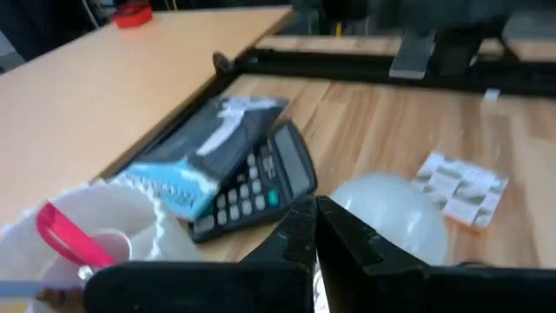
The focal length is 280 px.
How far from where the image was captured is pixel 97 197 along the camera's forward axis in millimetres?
194

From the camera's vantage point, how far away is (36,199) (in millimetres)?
385

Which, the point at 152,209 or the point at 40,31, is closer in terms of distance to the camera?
the point at 152,209

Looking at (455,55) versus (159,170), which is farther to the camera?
(455,55)

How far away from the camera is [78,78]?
27.68 inches

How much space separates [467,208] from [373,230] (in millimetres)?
244

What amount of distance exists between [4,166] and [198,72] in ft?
1.21

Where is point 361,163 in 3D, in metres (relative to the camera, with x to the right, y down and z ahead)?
(0.096, 0.005, 0.332)

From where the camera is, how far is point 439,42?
1.297 feet

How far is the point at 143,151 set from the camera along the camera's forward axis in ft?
1.26

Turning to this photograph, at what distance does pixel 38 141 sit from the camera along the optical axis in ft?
1.65

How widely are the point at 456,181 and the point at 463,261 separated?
0.283 ft

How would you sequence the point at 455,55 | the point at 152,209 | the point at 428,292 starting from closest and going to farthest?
the point at 428,292 < the point at 152,209 < the point at 455,55

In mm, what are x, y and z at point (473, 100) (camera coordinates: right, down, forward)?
(262, -80, 379)

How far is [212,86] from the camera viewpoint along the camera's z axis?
1.625 feet

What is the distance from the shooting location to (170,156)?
14.32 inches

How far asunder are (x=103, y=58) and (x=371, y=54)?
720mm
